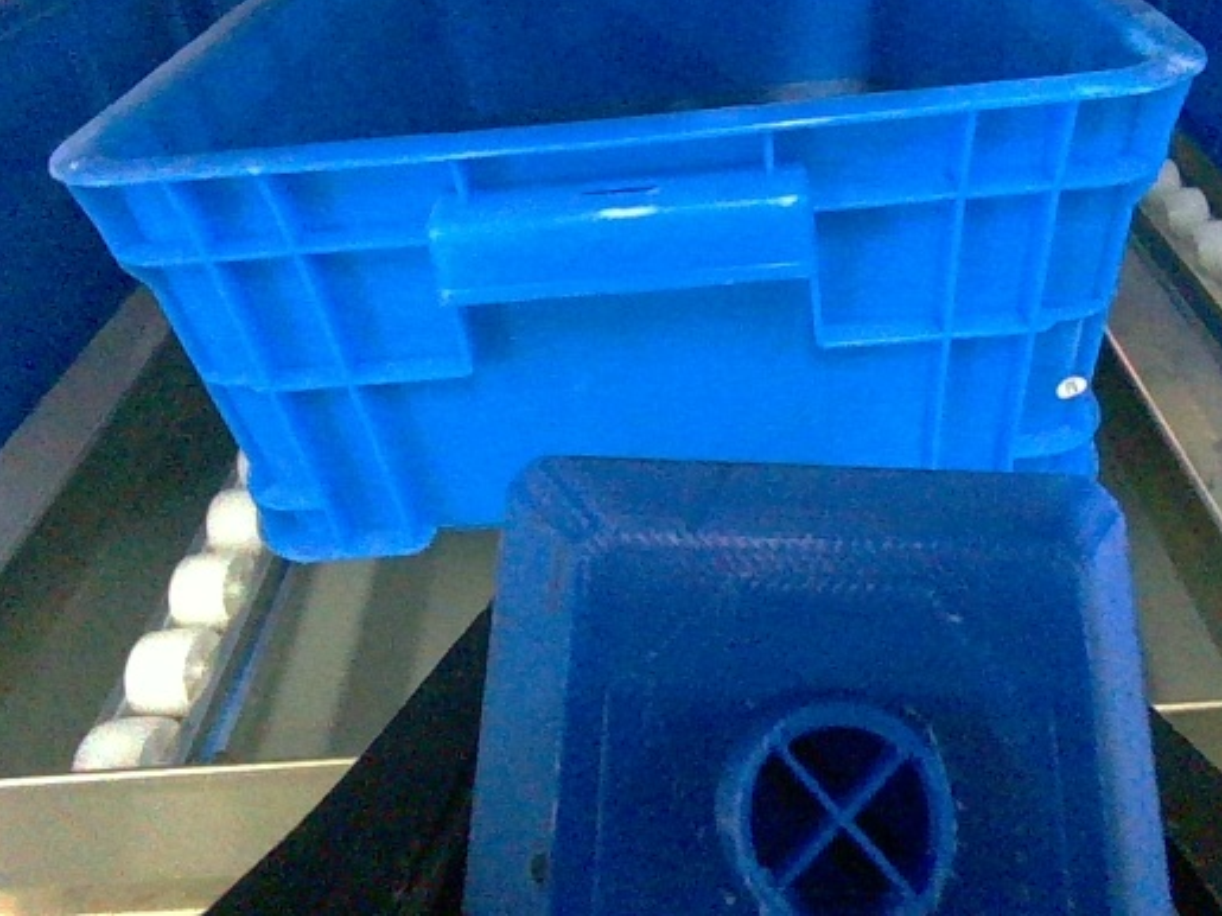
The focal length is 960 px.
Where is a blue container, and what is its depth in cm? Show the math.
Location: (758, 157)
Edges: (115, 250), (1173, 122)
Size in the image = √((1173 - 115)² + (250 - 122)²) = 1066 px
Physical size ≈ 29.5 cm
Depth = focal length × physical size / size in the image = 960 × 29.5 / 1066 = 26.6 cm
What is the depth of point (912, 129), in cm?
24.7
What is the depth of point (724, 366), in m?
0.297
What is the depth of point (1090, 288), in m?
0.287
